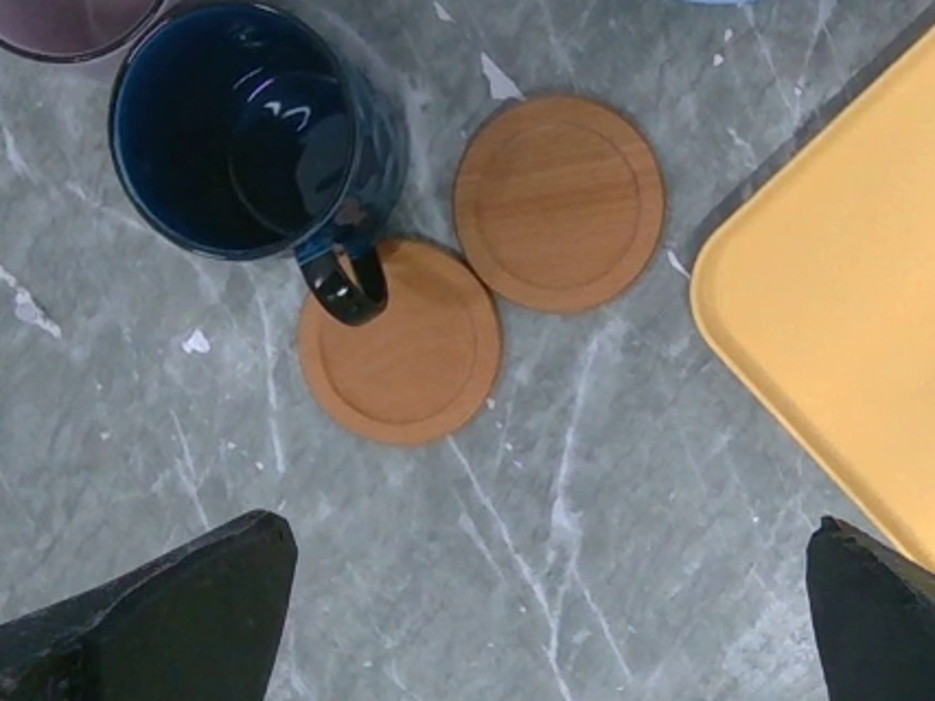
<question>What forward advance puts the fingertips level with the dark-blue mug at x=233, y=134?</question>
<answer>26.3 cm</answer>
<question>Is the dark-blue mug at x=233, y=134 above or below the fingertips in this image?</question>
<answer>Above</answer>
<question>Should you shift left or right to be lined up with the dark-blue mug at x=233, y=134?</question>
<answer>Left</answer>
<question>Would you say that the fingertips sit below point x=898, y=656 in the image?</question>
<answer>No</answer>
